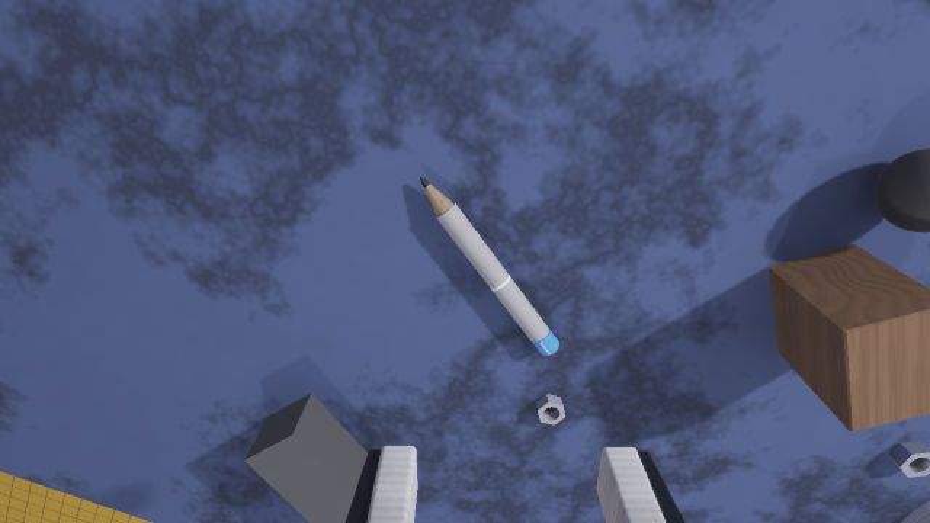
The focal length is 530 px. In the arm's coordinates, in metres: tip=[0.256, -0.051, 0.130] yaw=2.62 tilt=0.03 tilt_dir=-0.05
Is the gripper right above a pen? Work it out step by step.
Pen: at (491, 270)
Going straight down, the gripper lands at: (494, 250)
Gap right in the picture ≈ -0.001 m
Gap up in the picture ≈ -0.005 m
Picture right, in the arm's axes = (cos(yaw), sin(yaw)) = (cos(2.62), sin(2.62)) = (-0.867, 0.498)
Picture up, in the arm's axes = (-sin(yaw), cos(yaw)) = (-0.498, -0.867)
Move = gap right × picture right + gap up × picture up = -0.001 × (-0.867, 0.498) + (-0.005) × (-0.498, -0.867) = (0.003, 0.004) m
New position = tip + move = (0.256, -0.051) + (0.003, 0.004) = (0.259, -0.047) m
Distance to move = √(0.003² + 0.004²) = 0.005 m
Lined up (within 0.02 m)? 0.005 < 0.02, so yes
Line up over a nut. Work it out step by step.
Nut: at (554, 414)
Going straight down, the gripper lands at: (494, 250)
Gap right in the picture ≈ 0.033 m
Gap up in the picture ≈ -0.089 m
Picture right, in the arm's axes = (cos(yaw), sin(yaw)) = (cos(2.62), sin(2.62)) = (-0.867, 0.498)
Picture up, in the arm's axes = (-sin(yaw), cos(yaw)) = (-0.498, -0.867)
Move = gap right × picture right + gap up × picture up = 0.033 × (-0.867, 0.498) + (-0.089) × (-0.498, -0.867) = (0.016, 0.094) m
New position = tip + move = (0.256, -0.051) + (0.016, 0.094) = (0.272, 0.043) m
Distance to move = √(0.016² + 0.094²) = 0.095 m
Lined up already (within 0.02 m)? 0.095 ≥ 0.02, so no
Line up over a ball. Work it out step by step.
Ball: at (906, 192)
Going straight down, the gripper lands at: (494, 250)
Gap right in the picture ≈ 0.152 m
Gap up in the picture ≈ 0.035 m
Picture right, in the arm's axes = (cos(yaw), sin(yaw)) = (cos(2.62), sin(2.62)) = (-0.867, 0.498)
Picture up, in the arm's axes = (-sin(yaw), cos(yaw)) = (-0.498, -0.867)
Move = gap right × picture right + gap up × picture up = 0.152 × (-0.867, 0.498) + 0.035 × (-0.498, -0.867) = (-0.149, 0.045) m
New position = tip + move = (0.256, -0.051) + (-0.149, 0.045) = (0.107, -0.006) m
Distance to move = √((-0.149)² + 0.045²) = 0.156 m
Lined up already (within 0.02 m)? 0.156 ≥ 0.02, so no
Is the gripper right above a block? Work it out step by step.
Block: at (855, 334)
Going straight down, the gripper lands at: (494, 250)
Gap right in the picture ≈ 0.126 m
Gap up in the picture ≈ -0.007 m
Picture right, in the arm's axes = (cos(yaw), sin(yaw)) = (cos(2.62), sin(2.62)) = (-0.867, 0.498)
Picture up, in the arm's axes = (-sin(yaw), cos(yaw)) = (-0.498, -0.867)
Move = gap right × picture right + gap up × picture up = 0.126 × (-0.867, 0.498) + (-0.007) × (-0.498, -0.867) = (-0.106, 0.069) m
New position = tip + move = (0.256, -0.051) + (-0.106, 0.069) = (0.150, 0.018) m
Distance to move = √((-0.106)² + 0.069²) = 0.126 m
Lined up (within 0.02 m)? 0.126 ≥ 0.02, so no
